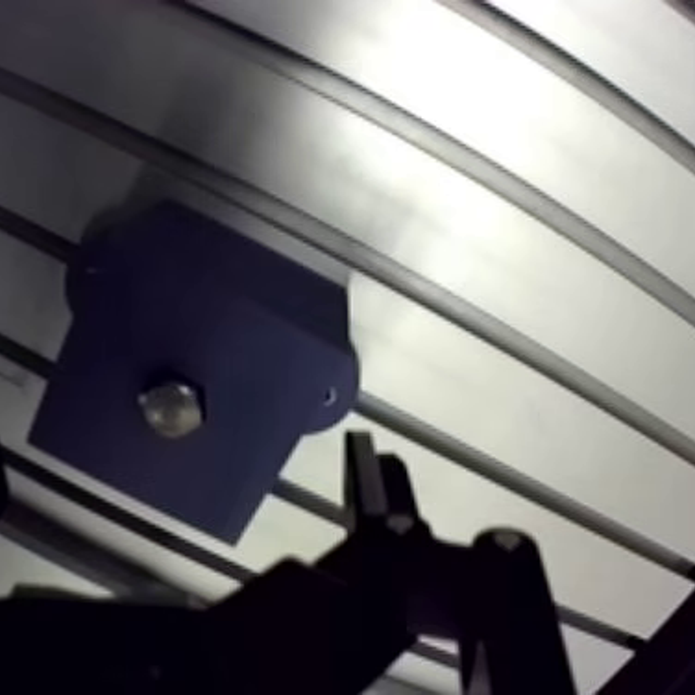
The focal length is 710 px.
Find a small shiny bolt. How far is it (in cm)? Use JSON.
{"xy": [170, 405], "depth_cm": 19.9}
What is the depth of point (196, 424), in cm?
20.2
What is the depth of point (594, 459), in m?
0.278
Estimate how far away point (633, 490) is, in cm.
28.3
